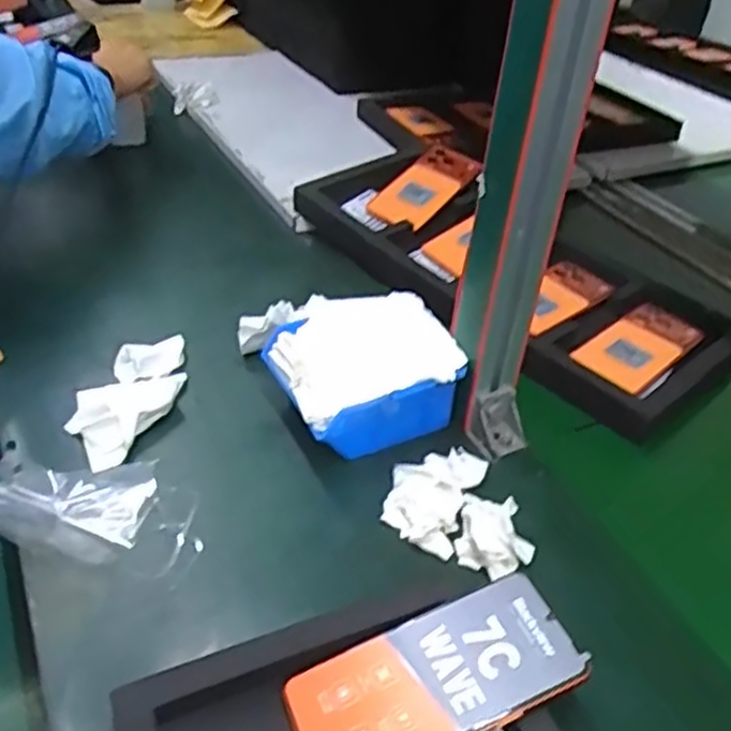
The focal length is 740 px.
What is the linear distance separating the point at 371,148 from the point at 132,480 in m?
0.724

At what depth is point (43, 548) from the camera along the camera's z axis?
1.649 ft

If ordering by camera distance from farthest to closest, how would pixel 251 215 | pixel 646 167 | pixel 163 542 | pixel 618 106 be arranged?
pixel 618 106, pixel 646 167, pixel 251 215, pixel 163 542

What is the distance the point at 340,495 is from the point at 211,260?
0.369 m

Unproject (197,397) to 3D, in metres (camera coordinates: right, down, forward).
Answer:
(-0.148, 0.028, 0.651)

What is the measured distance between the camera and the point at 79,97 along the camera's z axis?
0.780 meters

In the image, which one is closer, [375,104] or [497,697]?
[497,697]

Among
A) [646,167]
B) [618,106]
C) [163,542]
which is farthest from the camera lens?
[618,106]

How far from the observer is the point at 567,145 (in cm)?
48.6

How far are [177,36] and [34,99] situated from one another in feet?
2.668

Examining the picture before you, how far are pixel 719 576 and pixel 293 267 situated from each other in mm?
1099

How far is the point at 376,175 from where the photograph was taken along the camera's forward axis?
2.938 ft

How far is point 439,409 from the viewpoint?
60.6cm

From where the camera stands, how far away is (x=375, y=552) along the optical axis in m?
0.511

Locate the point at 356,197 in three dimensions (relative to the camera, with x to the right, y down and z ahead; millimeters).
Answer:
(-11, -198, 872)

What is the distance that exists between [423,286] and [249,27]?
893 millimetres

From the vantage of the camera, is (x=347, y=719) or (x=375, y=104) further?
(x=375, y=104)

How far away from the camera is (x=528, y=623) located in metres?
0.433

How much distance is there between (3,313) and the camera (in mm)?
694

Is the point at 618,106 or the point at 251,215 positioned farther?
the point at 618,106

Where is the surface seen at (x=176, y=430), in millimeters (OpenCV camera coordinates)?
(-160, 55, 623)

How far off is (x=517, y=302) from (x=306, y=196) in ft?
1.251

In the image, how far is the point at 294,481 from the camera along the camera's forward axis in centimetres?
59.3
